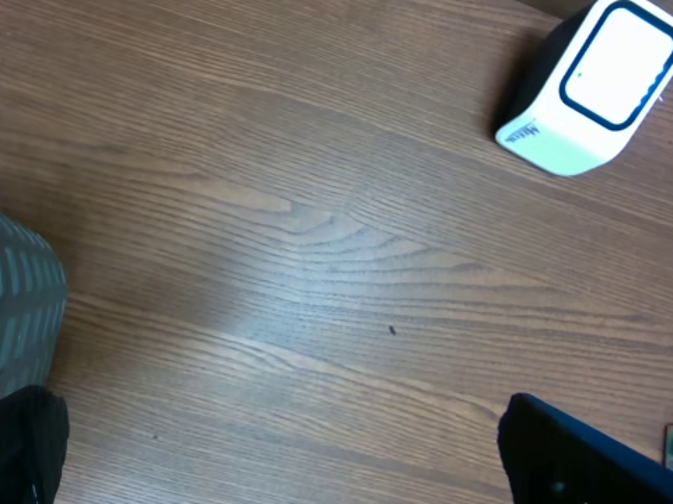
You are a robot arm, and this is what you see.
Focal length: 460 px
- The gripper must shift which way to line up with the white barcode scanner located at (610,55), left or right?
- The answer is right.
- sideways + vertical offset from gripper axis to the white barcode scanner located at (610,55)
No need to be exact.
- You'd move 26 cm right and 6 cm up.
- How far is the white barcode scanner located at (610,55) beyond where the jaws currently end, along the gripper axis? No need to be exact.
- Roughly 32 cm.
